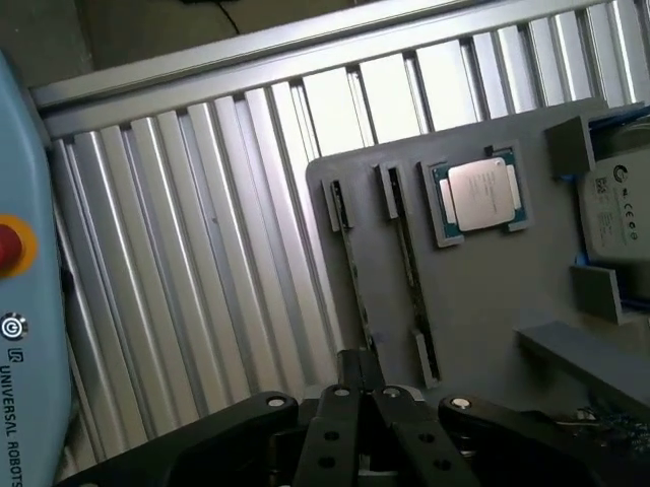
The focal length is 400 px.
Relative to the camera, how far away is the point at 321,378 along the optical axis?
0.929 ft

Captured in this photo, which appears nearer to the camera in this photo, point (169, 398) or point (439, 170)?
point (439, 170)

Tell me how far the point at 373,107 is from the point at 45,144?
0.695ft

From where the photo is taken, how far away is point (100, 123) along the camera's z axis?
0.905 feet

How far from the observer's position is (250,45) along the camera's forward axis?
26.9 cm

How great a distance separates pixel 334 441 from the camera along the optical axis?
0.272 ft

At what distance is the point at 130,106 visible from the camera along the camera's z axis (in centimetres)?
27.5

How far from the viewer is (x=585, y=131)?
0.228m

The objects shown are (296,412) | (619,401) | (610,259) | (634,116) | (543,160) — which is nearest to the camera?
(296,412)

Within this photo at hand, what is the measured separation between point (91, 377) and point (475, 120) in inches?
12.83

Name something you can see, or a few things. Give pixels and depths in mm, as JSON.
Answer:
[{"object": "slatted bench", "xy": [203, 255], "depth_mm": 281}, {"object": "gray holder", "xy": [478, 295], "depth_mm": 271}, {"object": "CPU", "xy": [480, 193], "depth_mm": 254}]

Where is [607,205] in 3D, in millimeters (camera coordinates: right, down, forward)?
(170, -26, 237)

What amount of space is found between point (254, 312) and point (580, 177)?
23.4cm

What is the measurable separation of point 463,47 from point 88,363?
1.135 ft

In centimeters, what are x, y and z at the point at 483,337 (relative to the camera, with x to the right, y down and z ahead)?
(11.0, 6.1, 27.3)

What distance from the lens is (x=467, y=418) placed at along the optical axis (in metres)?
0.097

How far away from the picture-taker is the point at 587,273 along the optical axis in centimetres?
25.3

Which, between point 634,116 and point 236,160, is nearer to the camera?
point 634,116
